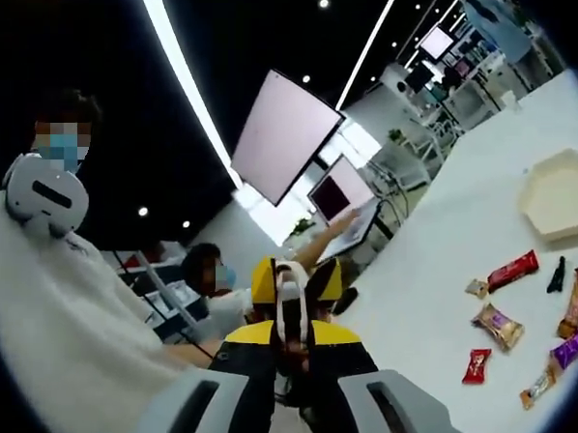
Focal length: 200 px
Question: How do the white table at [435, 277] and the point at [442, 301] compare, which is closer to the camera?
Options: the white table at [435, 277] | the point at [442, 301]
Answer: the point at [442, 301]

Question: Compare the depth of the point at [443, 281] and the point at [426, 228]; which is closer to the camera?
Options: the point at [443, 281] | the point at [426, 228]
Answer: the point at [443, 281]

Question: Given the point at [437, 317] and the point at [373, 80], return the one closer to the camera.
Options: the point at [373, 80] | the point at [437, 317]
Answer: the point at [437, 317]

